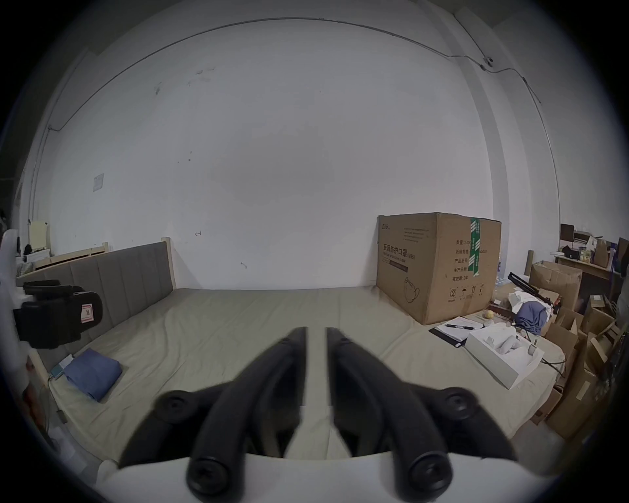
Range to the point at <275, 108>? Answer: About 104.6 cm
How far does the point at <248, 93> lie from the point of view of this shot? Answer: About 100.2 cm
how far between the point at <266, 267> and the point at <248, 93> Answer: About 131.0 cm
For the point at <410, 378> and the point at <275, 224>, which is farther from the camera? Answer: The point at <275, 224>
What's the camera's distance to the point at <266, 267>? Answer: About 120.2 cm
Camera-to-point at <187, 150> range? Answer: About 102.4 cm
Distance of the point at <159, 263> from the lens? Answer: About 96.5 cm
